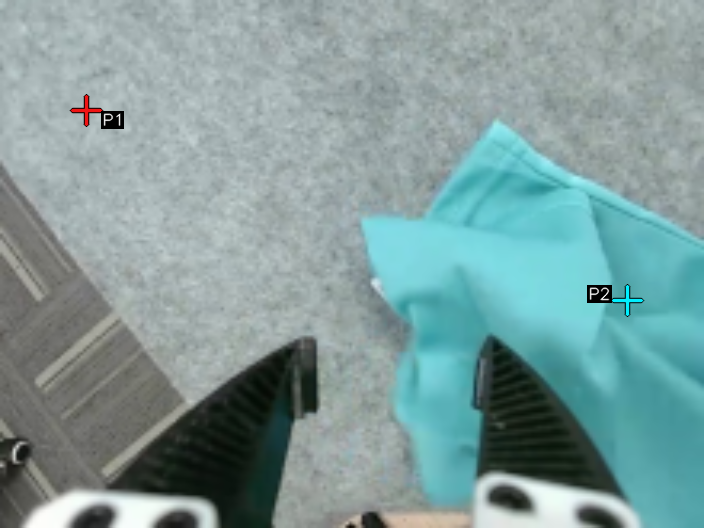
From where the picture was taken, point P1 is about 26.3 cm away.
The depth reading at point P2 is 22.5 cm.
